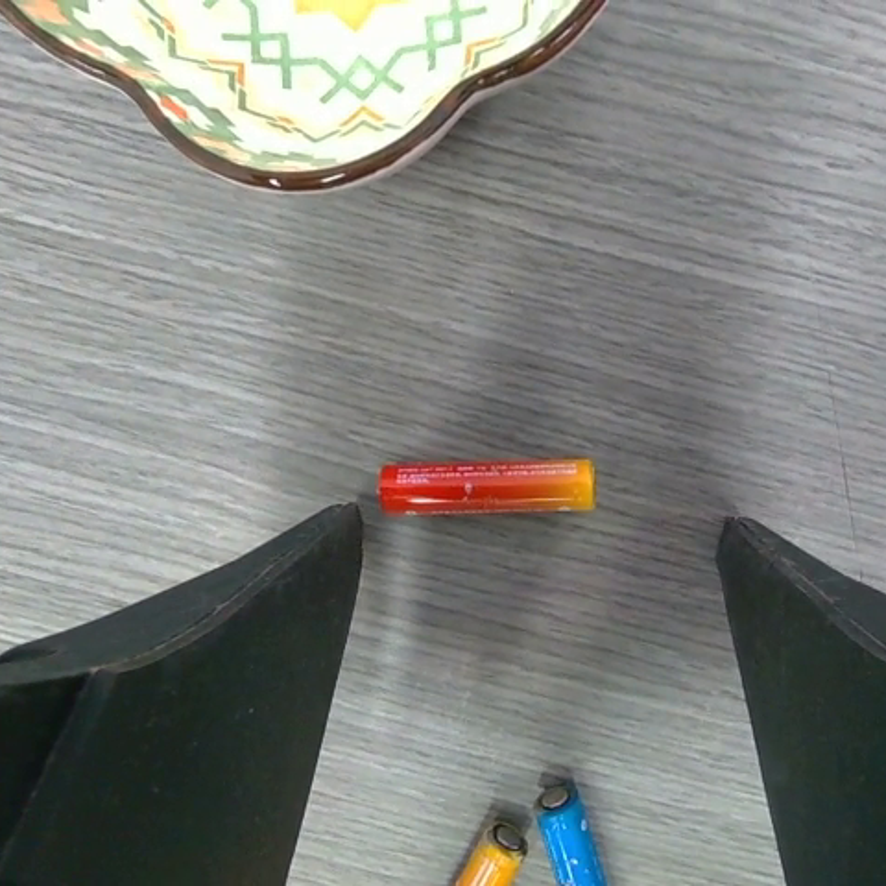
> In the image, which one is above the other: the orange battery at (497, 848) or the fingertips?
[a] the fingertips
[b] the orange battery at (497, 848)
[a] the fingertips
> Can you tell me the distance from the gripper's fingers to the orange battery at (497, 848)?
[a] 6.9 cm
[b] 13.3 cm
[a] 6.9 cm
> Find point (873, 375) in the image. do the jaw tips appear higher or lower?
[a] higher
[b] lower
[b] lower
